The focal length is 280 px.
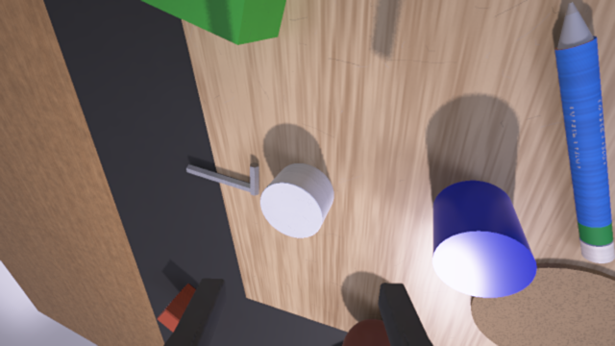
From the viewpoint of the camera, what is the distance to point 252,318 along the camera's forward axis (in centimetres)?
34.5

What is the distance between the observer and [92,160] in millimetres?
1783

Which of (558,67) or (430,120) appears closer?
(558,67)

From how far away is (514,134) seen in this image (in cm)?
14.6

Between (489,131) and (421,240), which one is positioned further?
(421,240)

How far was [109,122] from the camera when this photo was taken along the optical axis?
0.861 ft

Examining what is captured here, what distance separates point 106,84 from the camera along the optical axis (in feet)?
0.784

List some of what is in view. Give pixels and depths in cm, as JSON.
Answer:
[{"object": "marker", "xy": [585, 135], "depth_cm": 12.5}, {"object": "coaster", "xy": [552, 309], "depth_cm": 18.3}, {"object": "cylinder", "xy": [479, 241], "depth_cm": 13.1}, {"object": "cube", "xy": [177, 308], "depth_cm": 33.5}, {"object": "hex key", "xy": [230, 180], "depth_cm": 23.1}]

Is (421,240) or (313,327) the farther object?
(313,327)

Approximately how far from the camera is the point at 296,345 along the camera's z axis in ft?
1.106

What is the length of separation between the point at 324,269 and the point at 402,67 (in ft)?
0.585

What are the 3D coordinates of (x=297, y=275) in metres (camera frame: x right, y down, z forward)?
(-0.010, 0.098, 0.269)

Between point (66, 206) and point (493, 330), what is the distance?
9.472ft

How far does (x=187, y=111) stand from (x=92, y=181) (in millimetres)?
2167

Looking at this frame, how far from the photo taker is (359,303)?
25.5 centimetres

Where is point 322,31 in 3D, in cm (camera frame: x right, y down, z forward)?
(0.8, -7.9, 15.5)

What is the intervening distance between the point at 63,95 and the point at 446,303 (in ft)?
6.785

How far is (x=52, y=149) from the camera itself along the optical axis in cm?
189.3
